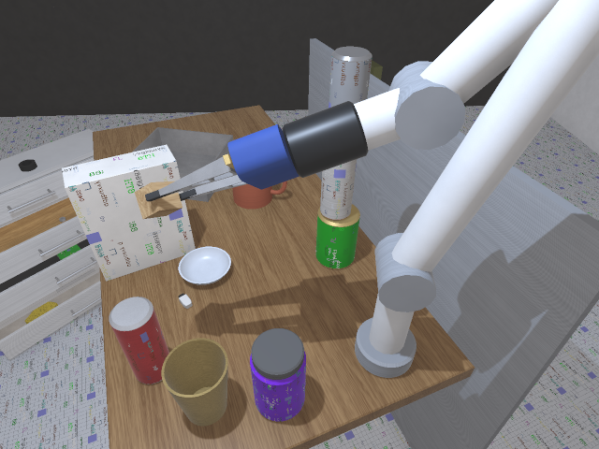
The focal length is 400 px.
Which has more distance from the camera: the bowl at (204, 265) or the jar at (278, 373)? Answer: The bowl is the more distant one.
please estimate depth for point (131, 233) Answer: 0.686 meters or so.
Distance of point (130, 245) from the lens? Answer: Looks like 0.699 meters.
